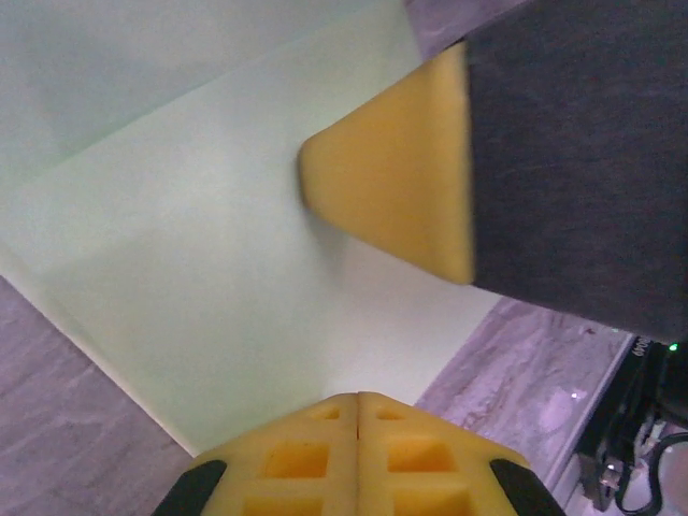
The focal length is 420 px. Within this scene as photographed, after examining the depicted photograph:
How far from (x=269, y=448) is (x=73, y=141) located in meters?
0.06

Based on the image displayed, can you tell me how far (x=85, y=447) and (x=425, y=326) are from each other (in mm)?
89

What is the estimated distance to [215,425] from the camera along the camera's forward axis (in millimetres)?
86

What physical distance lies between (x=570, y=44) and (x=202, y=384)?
0.273ft

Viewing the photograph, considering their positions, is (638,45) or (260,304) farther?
(260,304)

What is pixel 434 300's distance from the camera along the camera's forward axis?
12.8 centimetres

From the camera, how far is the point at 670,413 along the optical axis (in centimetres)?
26.5

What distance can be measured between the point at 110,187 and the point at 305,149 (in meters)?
0.04

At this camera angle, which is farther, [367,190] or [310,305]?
[310,305]

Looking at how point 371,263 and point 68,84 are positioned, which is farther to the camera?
point 371,263

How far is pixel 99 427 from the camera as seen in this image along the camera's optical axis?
0.07m

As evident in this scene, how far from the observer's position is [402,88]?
2.48 inches

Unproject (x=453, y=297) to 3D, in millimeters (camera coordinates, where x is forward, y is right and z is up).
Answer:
(134, 33, -12)

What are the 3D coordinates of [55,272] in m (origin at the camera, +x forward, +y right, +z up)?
(0.064, -0.045, -0.002)

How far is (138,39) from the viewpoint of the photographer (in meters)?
0.07

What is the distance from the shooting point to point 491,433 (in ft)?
0.55

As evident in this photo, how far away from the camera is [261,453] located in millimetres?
67

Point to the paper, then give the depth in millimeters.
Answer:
(205, 259), 79 millimeters
